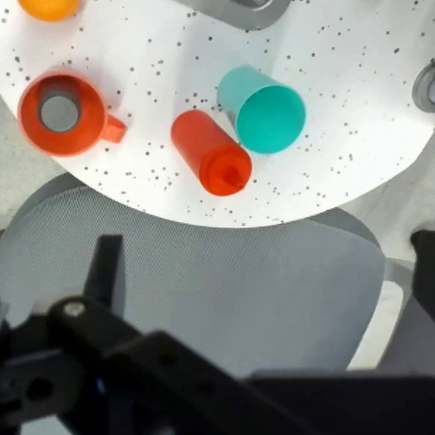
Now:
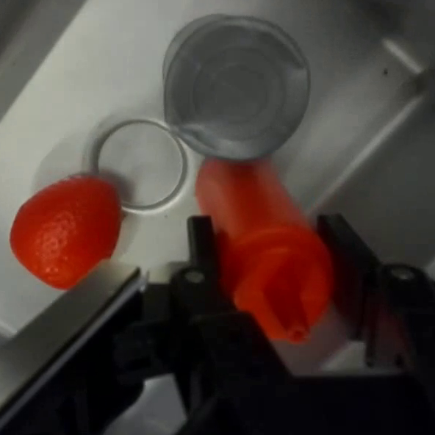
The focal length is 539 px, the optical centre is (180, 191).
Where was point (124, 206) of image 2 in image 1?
out of view
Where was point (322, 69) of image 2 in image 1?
out of view
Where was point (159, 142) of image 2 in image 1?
out of view
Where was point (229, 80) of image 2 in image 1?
out of view
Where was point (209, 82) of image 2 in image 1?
out of view
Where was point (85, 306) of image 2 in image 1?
on the gripper
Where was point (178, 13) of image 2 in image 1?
out of view
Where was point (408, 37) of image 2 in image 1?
out of view
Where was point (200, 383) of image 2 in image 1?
on the gripper
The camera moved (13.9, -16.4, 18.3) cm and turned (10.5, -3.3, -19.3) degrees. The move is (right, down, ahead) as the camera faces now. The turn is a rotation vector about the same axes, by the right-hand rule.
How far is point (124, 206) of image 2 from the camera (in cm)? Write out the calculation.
In image 1: out of view, so can't triangulate
Estimated depth: about 23.2 cm
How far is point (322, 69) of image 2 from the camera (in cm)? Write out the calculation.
In image 1: out of view, so can't triangulate
Estimated depth: about 21.1 cm
